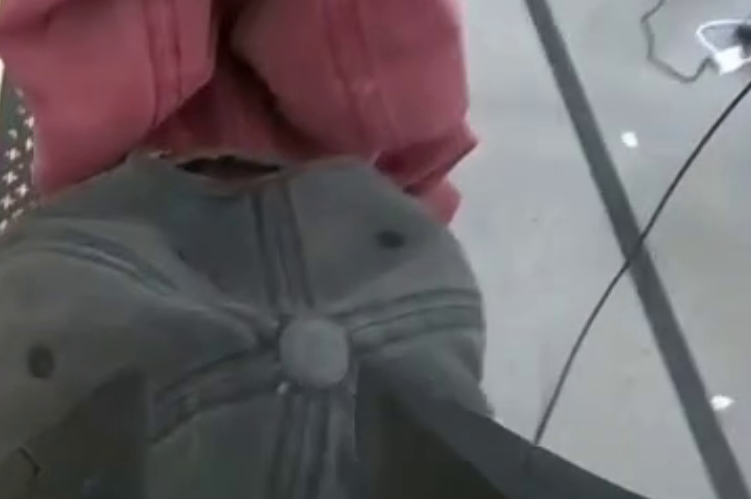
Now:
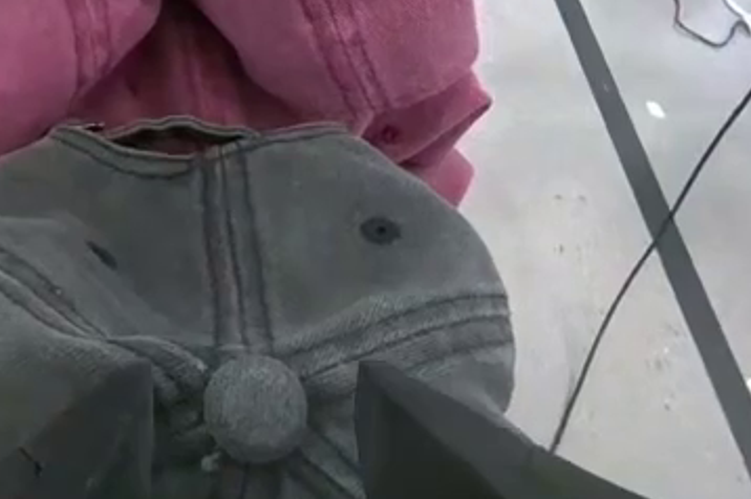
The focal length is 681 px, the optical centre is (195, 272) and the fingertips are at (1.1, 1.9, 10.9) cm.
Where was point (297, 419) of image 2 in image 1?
[343, 360]
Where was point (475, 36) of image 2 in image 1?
[466, 94]
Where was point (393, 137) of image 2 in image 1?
[398, 167]
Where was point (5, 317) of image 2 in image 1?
[128, 291]
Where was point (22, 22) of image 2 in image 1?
[115, 73]
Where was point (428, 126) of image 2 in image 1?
[427, 161]
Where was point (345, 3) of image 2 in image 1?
[367, 67]
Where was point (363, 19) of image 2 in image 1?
[381, 80]
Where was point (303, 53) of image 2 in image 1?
[330, 102]
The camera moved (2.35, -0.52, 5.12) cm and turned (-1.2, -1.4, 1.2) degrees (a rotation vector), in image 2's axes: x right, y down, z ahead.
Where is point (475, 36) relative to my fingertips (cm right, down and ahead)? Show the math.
Match in image 1: (466, 94)
Lens distortion: small
Without the rotation = (466, 94) rotated by (1.2, 1.4, -1.2) degrees = (483, 71)
Shift in y = 71 - 36 = 35 px
Pixels from centre = 71 - 272 = -201 px
Depth = (focal length × move down - pixels from centre × move ahead) / shift = (681 × (-0.52) - (-201) × 5.12) / 35 = (-354.12 - (-1029.12)) / 35 = 675 / 35 = 19.3 cm
Right of the camera = (x - centre x) × depth / focal length = (475 - 195) × 19.3 / 681 = 7.9 cm
Down from the camera = (y - centre y) × depth / focal length = (36 - 272) × 19.3 / 681 = -6.7 cm
From the fingertips = (right, down, depth) - fingertips = (7.9, -6.7, 19.3) - (1.1, 1.9, 10.9) = (6.8, -8.6, 8.4) cm
Would the fingertips close on that exact spot? no
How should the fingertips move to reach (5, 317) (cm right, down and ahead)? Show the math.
Match in image 1: (128, 291)
Lens distortion: small
Without the rotation = (128, 291) rotated by (1.2, 1.4, -1.2) degrees = (145, 278)
Shift in x = 145 - 5 = 140 px
Pixels from centre = 145 - 195 = -50 px
Depth = (focal length × move right - pixels from centre × move ahead) / shift = (681 × 2.35 - (-50) × 5.12) / 140 = (1600.35 - (-256)) / 140 = 1856.35 / 140 = 13.3 cm
Right of the camera = (x - centre x) × depth / focal length = (5 - 195) × 13.3 / 681 = -3.7 cm
Down from the camera = (y - centre y) × depth / focal length = (317 - 272) × 13.3 / 681 = 0.9 cm
From the fingertips = (right, down, depth) - fingertips = (-3.7, 0.9, 13.3) - (1.1, 1.9, 10.9) = (-4.8, -1.0, 2.4) cm
Would the fingertips close on that exact spot? no
